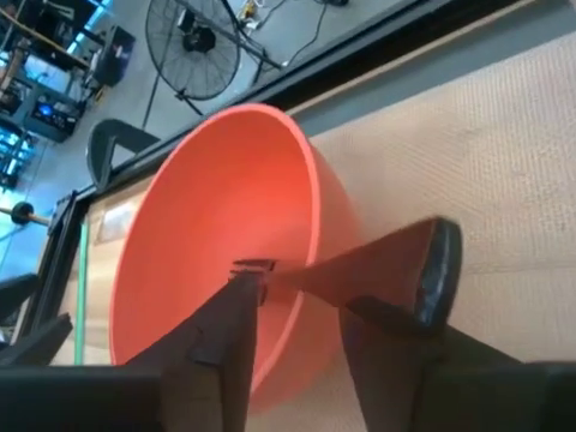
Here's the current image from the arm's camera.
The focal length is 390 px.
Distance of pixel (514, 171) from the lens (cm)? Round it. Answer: 16 cm
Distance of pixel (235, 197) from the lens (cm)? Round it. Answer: 23 cm
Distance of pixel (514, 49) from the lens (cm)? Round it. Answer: 18 cm
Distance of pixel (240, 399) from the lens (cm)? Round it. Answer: 7 cm
